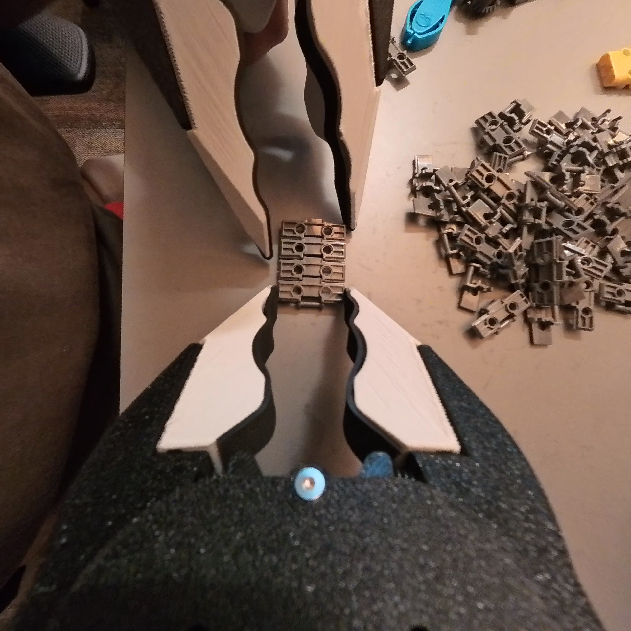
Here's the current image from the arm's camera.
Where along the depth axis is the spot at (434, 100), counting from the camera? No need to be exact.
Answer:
roughly 18 cm
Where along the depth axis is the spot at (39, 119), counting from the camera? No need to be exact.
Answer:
roughly 16 cm
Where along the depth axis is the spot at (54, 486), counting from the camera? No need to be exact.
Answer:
roughly 14 cm
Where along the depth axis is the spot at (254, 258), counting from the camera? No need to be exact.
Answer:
roughly 16 cm
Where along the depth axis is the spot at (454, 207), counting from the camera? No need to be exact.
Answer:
roughly 16 cm
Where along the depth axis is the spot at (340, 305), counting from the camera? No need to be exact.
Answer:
roughly 16 cm
